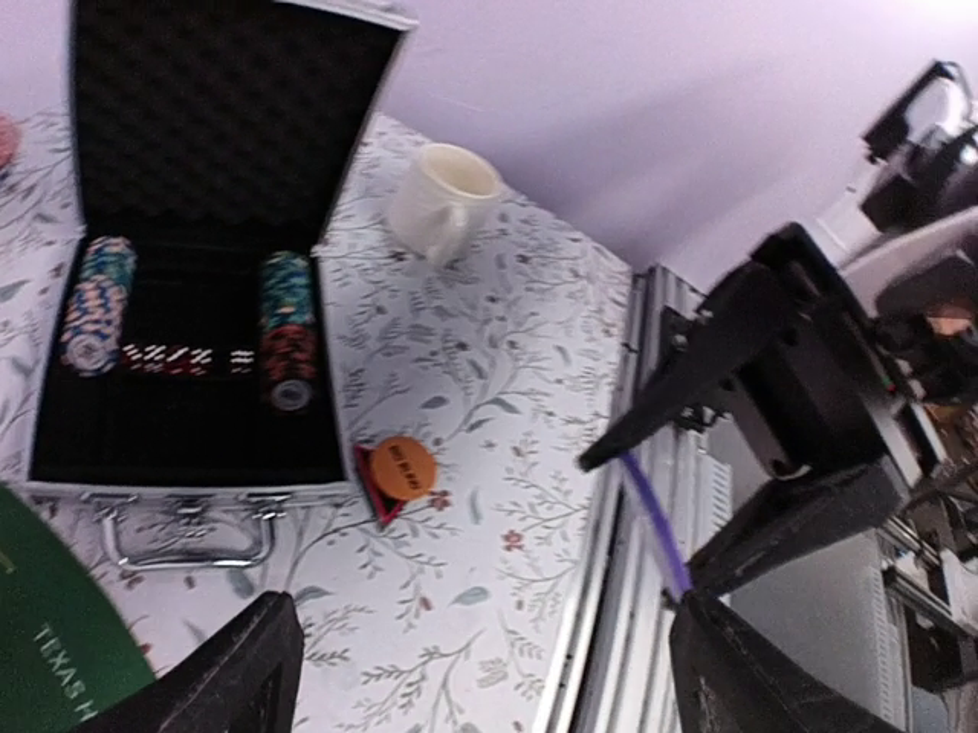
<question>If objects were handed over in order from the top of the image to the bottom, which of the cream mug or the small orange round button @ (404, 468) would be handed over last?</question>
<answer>the small orange round button</answer>
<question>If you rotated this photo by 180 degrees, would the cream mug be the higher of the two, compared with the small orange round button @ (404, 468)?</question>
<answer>no</answer>
